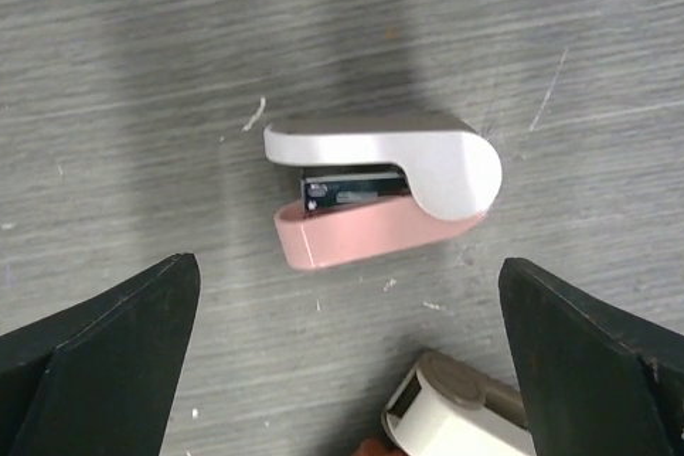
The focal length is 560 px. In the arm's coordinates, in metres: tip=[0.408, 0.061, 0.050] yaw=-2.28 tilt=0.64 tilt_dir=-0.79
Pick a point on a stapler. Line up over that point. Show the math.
Stapler: at (388, 183)
Where the gripper would land: (344, 253)
Offset right in the picture ≈ 0.012 m
Offset up in the picture ≈ 0.021 m
Picture right, in the arm's axes = (cos(yaw), sin(yaw)) = (cos(-2.28), sin(-2.28)) = (-0.651, -0.759)
Picture up, in the arm's axes = (-sin(yaw), cos(yaw)) = (0.759, -0.651)
Move = offset right * picture right + offset up * picture up = 0.012 * (-0.651, -0.759) + 0.021 * (0.759, -0.651) = (0.008, -0.023) m
Target = tip + move = (0.408, 0.061) + (0.008, -0.023) = (0.416, 0.038) m
Length of the move = sqrt(0.008^2 + (-0.023)^2) = 0.024 m
Already lined up (within 0.02 m)? 0.024 >= 0.02, so no
